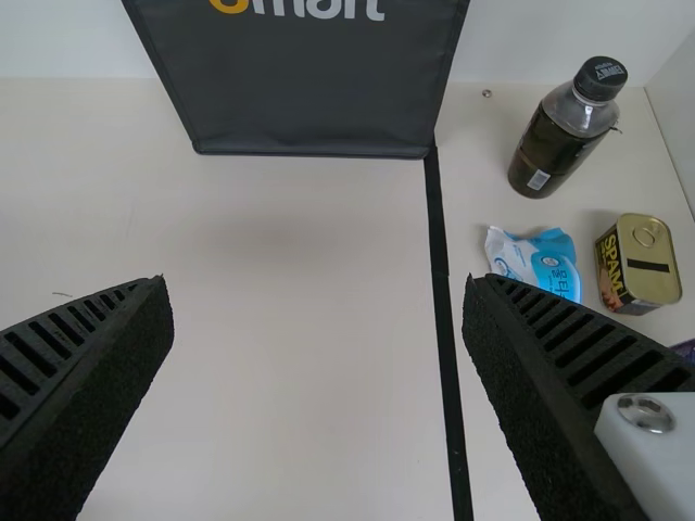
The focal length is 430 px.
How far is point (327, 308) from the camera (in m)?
0.459
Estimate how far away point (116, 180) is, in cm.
52.4
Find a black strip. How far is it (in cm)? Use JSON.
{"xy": [443, 294], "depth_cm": 47.0}
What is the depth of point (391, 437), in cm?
40.5
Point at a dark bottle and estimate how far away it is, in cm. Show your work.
Position in the image: (566, 130)
Edge pixels: (510, 184), (624, 67)
Size in the image = sqrt((624 - 510)^2 + (184 - 67)^2) = 163 px
Actual size: about 16.9 cm
Distance from the camera = focal length * actual size / size in the image = 430 * 16.9 / 163 = 44.6 cm
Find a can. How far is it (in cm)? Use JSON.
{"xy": [639, 265], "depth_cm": 44.2}
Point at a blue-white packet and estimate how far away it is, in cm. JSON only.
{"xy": [539, 263], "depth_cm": 42.9}
